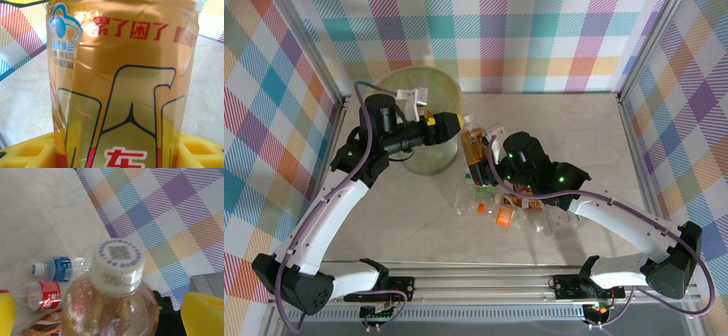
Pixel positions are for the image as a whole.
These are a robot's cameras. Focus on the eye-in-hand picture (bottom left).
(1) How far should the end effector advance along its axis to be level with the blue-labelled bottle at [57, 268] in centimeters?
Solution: Close to 32.4 centimeters.
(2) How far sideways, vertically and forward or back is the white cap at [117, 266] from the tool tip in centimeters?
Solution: The fingertips need to go 1.1 centimeters right, 0.6 centimeters up and 2.0 centimeters forward.
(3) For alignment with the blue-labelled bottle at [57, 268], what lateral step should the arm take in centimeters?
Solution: My estimate is 9.1 centimeters left.
